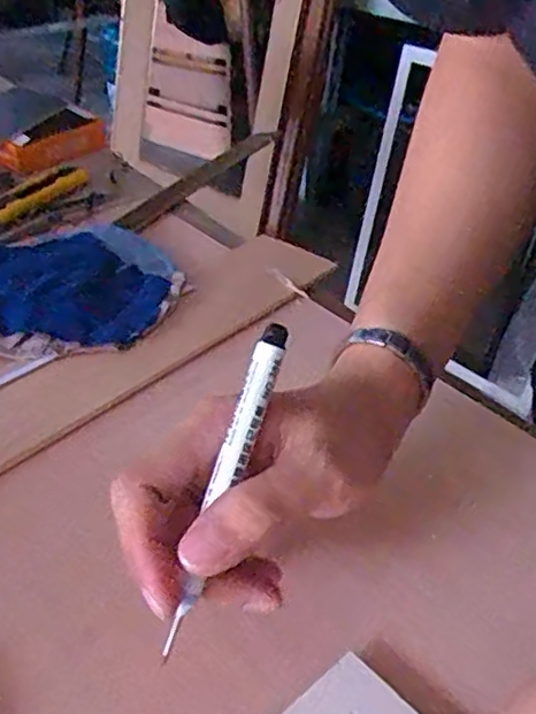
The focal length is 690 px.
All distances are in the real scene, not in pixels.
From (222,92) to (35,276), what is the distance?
92.53 inches

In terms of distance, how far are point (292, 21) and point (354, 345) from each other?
156.8 cm

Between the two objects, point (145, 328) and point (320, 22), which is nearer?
point (145, 328)

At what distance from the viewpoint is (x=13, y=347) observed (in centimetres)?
43.0

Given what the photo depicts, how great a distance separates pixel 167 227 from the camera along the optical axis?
22.68 inches

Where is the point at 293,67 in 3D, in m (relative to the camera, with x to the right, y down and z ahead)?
(0.059, -0.700, 1.687)

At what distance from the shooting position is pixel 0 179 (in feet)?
2.068

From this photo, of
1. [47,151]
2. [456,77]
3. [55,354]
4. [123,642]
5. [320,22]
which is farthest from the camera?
[320,22]

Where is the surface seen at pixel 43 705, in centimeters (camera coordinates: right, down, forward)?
(-9.1, 14.1, 26.7)

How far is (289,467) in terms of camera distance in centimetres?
24.6

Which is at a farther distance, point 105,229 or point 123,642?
point 105,229

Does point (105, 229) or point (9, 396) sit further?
point (105, 229)

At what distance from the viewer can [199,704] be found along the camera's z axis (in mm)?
268

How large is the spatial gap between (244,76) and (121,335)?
69.77 inches

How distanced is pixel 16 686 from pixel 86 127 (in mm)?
590

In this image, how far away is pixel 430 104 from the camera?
0.392m

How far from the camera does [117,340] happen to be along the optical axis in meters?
0.438

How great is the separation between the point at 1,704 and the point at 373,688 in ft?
0.486

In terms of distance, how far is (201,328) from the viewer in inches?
17.87

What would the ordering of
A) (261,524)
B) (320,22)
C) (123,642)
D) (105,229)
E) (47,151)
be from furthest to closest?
(320,22)
(47,151)
(105,229)
(123,642)
(261,524)

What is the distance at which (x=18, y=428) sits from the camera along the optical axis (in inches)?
15.04

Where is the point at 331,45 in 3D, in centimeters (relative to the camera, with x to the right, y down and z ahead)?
(14.9, -74.4, 167.5)

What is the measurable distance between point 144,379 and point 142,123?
6.132 ft
